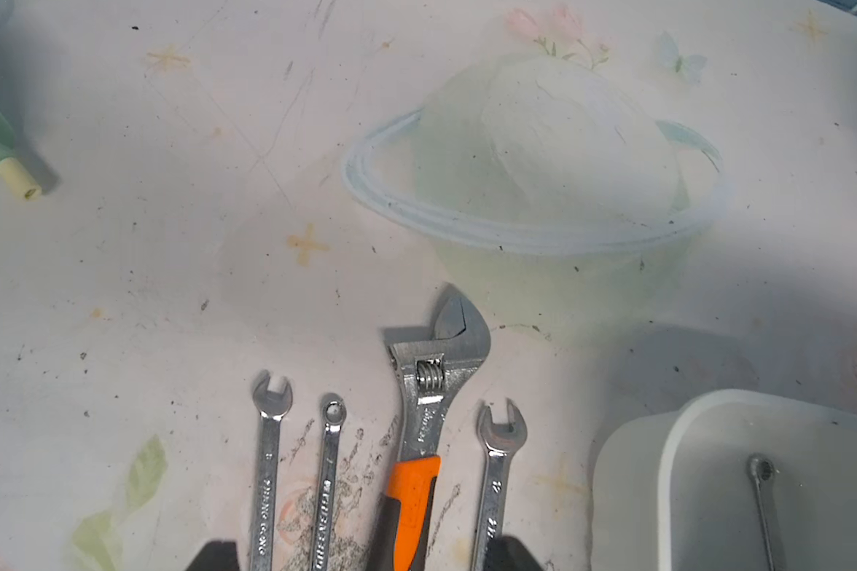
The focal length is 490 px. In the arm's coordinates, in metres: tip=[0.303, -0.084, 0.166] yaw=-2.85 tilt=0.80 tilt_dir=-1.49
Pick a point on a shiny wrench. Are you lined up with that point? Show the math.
Shiny wrench: at (334, 411)
Where the gripper would land, going straight down: (292, 476)
Offset right in the image ≈ 0.020 m
Offset up in the image ≈ 0.029 m
Image right, in the arm's axes = (cos(yaw), sin(yaw)) = (cos(-2.85), sin(-2.85)) = (-0.958, -0.287)
Image up, in the arm's axes = (-sin(yaw), cos(yaw)) = (0.287, -0.958)
Move = offset right × image right + offset up × image up = 0.020 × (-0.958, -0.287) + 0.029 × (0.287, -0.958) = (-0.011, -0.034) m
New position = tip + move = (0.303, -0.084) + (-0.011, -0.034) = (0.292, -0.118) m
Distance to move = √((-0.011)² + (-0.034)²) = 0.036 m
Lined up (within 0.02 m)? 0.036 ≥ 0.02, so no
